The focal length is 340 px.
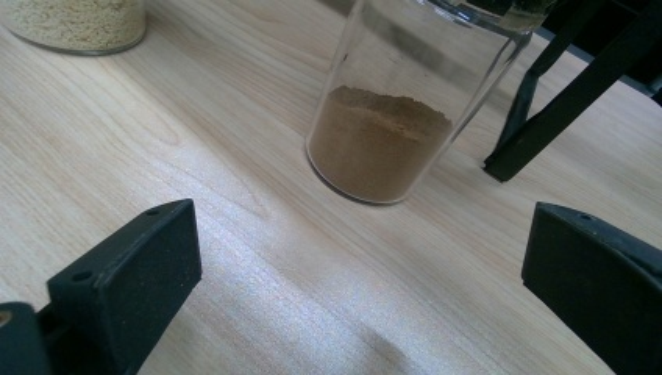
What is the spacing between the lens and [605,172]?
245 mm

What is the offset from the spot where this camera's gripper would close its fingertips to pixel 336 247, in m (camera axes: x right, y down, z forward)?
(-0.006, 0.017, 0.019)

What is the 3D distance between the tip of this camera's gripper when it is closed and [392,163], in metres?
0.030

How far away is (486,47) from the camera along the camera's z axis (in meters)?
0.099

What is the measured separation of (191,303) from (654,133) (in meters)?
0.435

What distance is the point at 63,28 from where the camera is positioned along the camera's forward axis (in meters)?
0.144

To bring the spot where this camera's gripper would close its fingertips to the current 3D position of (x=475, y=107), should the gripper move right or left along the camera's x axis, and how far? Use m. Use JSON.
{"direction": "right", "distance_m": 0.043}

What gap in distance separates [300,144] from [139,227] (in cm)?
10.2

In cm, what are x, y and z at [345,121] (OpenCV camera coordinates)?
(0.6, -2.5, 13.0)

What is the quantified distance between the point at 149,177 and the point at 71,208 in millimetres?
26

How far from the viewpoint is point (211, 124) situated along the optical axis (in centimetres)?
15.3

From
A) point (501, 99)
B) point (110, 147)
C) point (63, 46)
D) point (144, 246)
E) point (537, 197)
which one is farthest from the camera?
point (501, 99)

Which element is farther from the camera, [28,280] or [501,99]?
[501,99]

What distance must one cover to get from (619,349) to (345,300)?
0.242 feet

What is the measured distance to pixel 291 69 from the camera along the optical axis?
20.2cm

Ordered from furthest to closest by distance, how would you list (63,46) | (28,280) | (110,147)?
(63,46), (110,147), (28,280)

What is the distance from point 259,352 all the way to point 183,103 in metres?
0.113

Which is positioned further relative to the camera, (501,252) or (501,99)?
(501,99)

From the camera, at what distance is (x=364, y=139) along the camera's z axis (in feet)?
0.423

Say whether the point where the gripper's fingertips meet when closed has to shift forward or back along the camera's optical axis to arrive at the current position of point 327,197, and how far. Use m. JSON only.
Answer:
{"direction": "forward", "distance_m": 0.034}

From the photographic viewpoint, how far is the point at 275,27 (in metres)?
0.229

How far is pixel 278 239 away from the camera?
125 millimetres

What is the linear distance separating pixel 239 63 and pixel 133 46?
0.053 metres

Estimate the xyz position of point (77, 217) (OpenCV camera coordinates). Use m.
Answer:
(-0.081, 0.010, 0.107)

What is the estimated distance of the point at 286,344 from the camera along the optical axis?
103 mm

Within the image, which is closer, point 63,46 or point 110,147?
point 110,147

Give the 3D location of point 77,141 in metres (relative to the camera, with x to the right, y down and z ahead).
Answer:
(-0.094, -0.017, 0.125)
